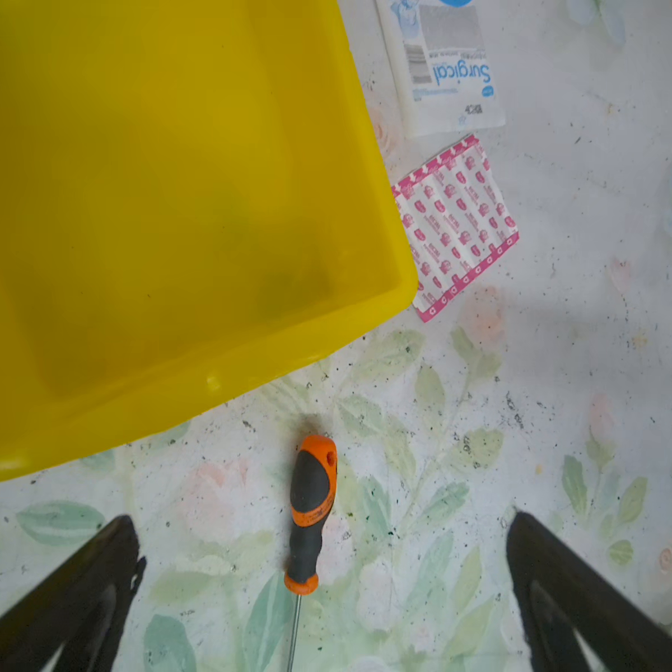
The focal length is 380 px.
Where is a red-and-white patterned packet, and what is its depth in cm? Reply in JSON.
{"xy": [448, 197], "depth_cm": 27.7}
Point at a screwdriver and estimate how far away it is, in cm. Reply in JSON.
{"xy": [313, 486], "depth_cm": 20.6}
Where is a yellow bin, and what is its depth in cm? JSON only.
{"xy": [116, 190], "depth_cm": 19.1}
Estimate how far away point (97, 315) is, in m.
0.185
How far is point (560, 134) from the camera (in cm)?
33.0
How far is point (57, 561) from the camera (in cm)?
18.0
